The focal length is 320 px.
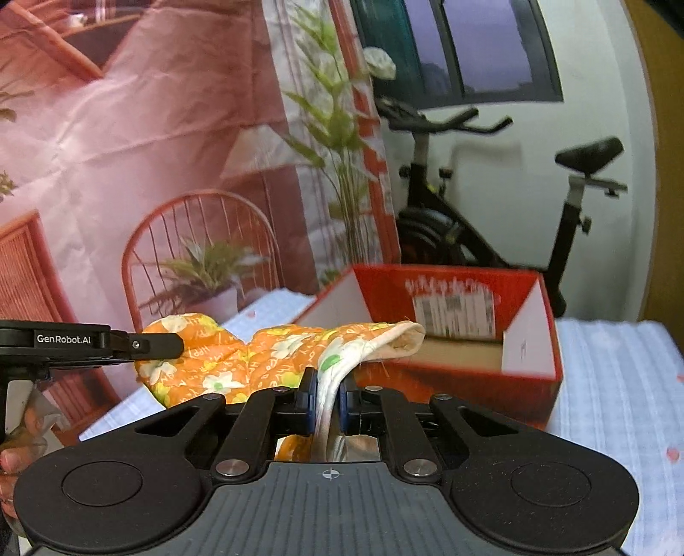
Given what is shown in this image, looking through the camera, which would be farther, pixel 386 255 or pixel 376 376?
pixel 386 255

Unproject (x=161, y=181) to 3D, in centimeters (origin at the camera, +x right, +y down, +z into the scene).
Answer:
(-36.3, -25.6, 59.4)

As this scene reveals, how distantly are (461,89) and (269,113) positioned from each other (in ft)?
3.278

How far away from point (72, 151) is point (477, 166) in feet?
4.529

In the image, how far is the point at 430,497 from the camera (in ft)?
0.155

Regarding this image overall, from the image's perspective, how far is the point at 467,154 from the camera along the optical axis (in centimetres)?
117.4

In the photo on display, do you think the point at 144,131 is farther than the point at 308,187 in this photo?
No

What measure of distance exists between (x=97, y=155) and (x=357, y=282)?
59.0cm

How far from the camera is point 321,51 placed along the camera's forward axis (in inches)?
30.39

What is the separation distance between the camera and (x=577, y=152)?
0.630m

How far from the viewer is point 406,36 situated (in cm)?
122.4

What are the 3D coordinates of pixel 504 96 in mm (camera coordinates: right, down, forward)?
(742, -853, 992)

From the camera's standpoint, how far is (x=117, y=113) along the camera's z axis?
1.572 feet

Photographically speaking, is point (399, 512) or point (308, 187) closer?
point (399, 512)

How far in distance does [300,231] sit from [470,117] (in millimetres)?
580

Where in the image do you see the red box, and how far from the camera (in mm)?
(462,300), 458 mm

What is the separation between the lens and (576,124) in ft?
2.534

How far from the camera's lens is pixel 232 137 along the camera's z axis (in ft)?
2.226
